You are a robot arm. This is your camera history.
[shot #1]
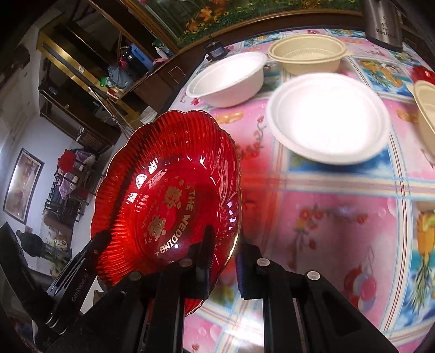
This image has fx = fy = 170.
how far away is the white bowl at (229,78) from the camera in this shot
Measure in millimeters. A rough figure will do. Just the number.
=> 277
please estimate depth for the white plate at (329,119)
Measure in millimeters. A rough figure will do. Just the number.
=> 159
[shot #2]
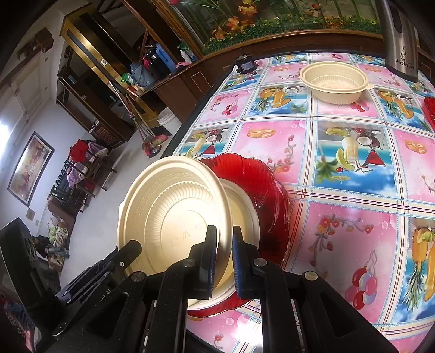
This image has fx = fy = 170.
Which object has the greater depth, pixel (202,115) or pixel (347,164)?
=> pixel (202,115)
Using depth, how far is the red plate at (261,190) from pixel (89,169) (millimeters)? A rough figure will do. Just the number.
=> 3070
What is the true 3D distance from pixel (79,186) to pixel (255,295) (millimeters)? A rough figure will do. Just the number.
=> 3640
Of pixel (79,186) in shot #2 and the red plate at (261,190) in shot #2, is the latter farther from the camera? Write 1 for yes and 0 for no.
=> 0
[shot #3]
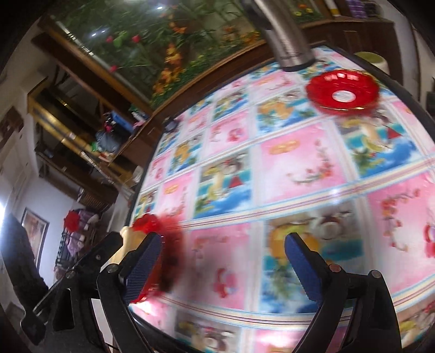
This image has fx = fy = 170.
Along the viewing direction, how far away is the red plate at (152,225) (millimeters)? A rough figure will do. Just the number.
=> 310
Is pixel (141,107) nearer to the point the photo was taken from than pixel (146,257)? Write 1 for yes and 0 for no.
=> 0
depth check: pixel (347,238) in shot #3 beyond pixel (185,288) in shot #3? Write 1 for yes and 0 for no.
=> 0
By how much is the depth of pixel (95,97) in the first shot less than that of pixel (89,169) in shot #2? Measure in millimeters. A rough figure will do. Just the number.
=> 689
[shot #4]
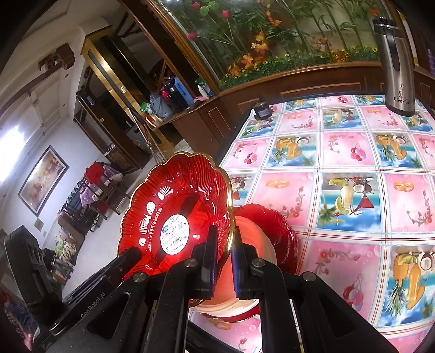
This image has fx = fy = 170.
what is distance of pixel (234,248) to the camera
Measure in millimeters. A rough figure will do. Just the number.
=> 96
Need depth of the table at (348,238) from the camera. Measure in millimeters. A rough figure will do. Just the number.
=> 203
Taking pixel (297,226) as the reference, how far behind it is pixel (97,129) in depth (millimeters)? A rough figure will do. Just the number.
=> 3249
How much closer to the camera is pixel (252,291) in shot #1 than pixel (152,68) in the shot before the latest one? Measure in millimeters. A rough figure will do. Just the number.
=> 1025
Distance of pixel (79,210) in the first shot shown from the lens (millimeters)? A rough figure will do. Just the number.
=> 2753
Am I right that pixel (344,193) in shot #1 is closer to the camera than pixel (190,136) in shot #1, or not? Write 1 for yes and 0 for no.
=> 1
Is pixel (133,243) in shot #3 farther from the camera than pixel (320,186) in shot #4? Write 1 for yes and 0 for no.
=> 0
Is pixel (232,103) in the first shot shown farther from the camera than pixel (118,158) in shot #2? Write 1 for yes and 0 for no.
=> 0
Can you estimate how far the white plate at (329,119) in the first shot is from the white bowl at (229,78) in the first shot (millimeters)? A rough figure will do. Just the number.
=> 209
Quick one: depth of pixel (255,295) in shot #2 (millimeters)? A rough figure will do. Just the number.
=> 65
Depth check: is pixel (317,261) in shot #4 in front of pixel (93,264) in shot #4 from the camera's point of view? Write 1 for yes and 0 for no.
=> 1
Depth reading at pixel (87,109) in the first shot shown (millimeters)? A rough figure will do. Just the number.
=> 2434
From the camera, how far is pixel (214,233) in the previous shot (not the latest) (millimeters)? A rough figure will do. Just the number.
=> 270
